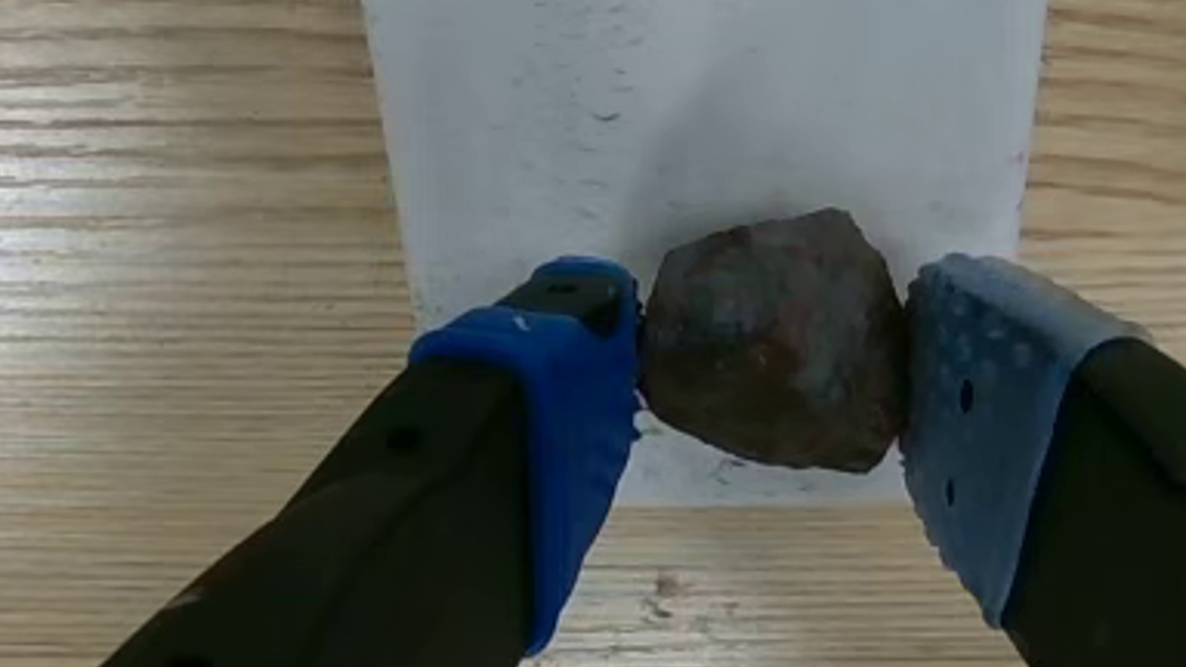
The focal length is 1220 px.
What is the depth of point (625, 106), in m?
0.112
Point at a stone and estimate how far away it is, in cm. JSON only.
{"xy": [770, 316], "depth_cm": 12.7}
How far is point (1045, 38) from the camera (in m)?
0.121
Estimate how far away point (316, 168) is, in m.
0.131
